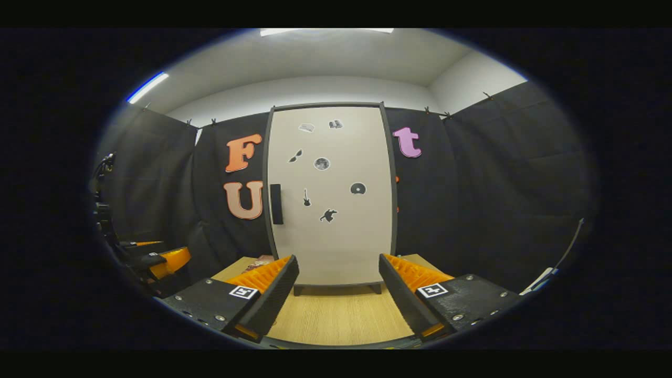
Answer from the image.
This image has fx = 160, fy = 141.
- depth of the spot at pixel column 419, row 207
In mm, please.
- Roughly 991mm.
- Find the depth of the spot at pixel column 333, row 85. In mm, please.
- About 1049mm from the camera.
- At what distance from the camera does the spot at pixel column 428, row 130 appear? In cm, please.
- Its depth is about 94.1cm.
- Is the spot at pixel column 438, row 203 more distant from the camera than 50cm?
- Yes
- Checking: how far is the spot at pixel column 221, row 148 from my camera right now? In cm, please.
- Depth: 90.7cm.
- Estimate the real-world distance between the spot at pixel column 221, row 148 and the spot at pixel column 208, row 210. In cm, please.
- roughly 55.7cm
